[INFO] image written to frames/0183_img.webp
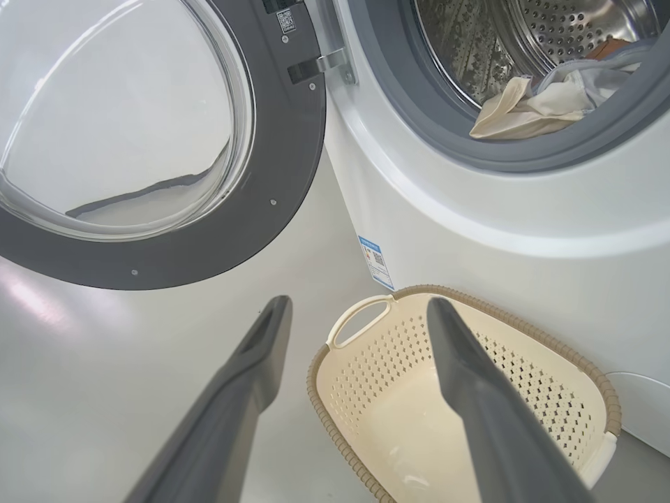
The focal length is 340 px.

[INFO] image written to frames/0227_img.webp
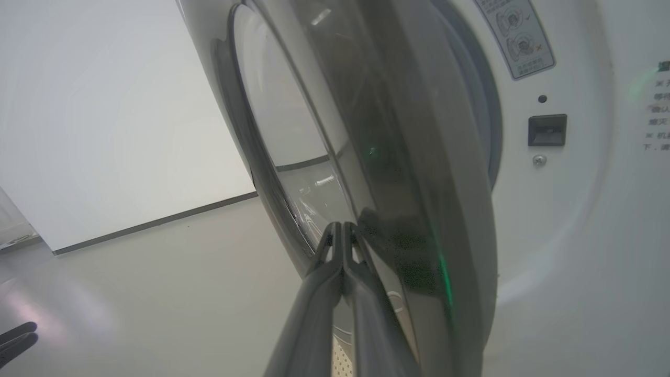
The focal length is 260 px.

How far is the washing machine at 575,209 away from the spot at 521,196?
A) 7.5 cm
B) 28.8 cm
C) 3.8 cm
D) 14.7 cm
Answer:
C
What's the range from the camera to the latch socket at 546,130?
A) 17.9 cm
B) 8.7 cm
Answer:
A
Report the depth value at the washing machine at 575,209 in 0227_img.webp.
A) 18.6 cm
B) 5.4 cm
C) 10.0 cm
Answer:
A
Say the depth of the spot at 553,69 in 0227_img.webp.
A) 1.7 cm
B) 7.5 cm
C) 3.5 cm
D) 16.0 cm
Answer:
D
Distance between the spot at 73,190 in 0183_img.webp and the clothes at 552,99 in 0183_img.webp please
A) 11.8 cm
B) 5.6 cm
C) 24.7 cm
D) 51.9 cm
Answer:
D
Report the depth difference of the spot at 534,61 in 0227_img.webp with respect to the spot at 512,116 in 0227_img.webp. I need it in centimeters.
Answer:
-2.6 cm
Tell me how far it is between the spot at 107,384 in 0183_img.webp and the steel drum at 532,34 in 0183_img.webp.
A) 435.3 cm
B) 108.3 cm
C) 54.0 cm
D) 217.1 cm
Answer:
B
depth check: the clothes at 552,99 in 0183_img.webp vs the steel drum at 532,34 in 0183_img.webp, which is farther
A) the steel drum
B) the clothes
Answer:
A
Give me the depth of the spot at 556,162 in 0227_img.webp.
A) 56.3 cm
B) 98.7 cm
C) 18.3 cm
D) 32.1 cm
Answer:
C
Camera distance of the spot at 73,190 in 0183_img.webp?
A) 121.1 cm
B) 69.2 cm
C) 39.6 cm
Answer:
C
